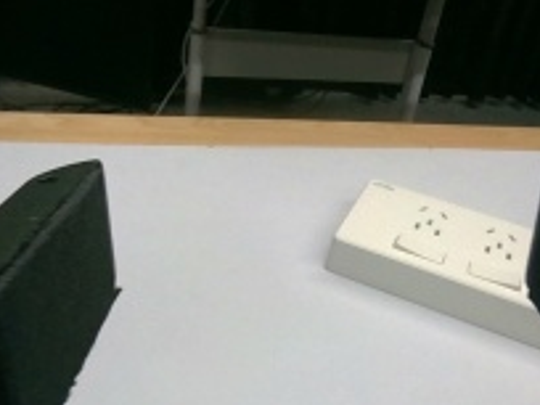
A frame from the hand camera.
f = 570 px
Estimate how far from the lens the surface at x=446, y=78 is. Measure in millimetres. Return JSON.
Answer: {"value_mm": 2625}
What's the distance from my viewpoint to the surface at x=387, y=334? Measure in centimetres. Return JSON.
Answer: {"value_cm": 30.4}
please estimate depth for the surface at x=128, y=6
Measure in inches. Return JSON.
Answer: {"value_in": 73.9}
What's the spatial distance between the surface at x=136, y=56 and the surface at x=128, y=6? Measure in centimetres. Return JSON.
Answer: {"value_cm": 16.1}
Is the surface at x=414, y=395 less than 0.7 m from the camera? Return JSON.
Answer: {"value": true}
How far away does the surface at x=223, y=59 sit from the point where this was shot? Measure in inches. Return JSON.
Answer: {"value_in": 71.0}
